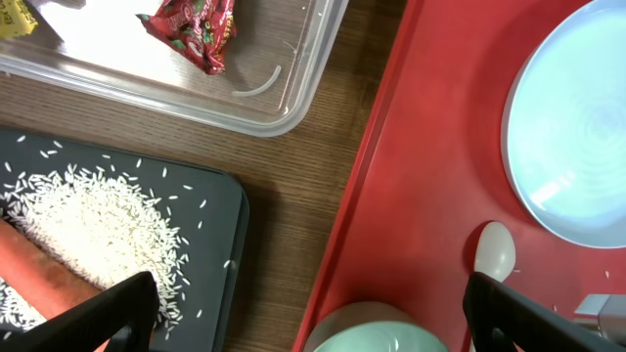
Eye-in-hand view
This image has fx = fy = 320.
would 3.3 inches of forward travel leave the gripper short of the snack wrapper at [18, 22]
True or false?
true
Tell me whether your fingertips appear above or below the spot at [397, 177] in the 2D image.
below
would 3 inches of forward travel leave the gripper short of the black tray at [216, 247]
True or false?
true
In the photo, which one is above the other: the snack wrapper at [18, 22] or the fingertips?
the snack wrapper at [18, 22]
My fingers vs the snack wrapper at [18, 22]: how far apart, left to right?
left 7.1 inches
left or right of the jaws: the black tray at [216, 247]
left
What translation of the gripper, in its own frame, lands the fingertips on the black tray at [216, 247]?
left 2.8 inches, down 3.1 inches, forward 4.6 inches
